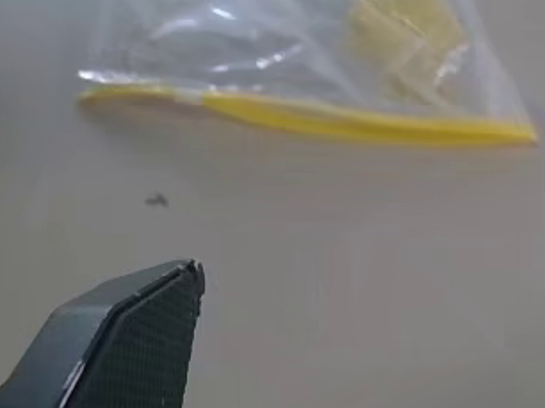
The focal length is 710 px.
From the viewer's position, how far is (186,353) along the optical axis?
9.8cm

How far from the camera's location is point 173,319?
0.09 m

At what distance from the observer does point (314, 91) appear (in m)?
0.33

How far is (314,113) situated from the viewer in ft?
1.04

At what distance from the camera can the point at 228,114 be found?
314 mm

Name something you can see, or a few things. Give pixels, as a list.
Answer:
- bag (300, 45)

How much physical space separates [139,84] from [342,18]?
12.5 cm

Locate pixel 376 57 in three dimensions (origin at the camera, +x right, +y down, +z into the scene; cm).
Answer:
(5.5, -7.6, 36.2)

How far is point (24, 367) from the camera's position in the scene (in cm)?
7.5

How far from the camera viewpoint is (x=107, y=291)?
3.41 inches

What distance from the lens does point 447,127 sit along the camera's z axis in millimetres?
323

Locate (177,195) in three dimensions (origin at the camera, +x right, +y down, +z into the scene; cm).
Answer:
(-3.6, -0.3, 27.9)
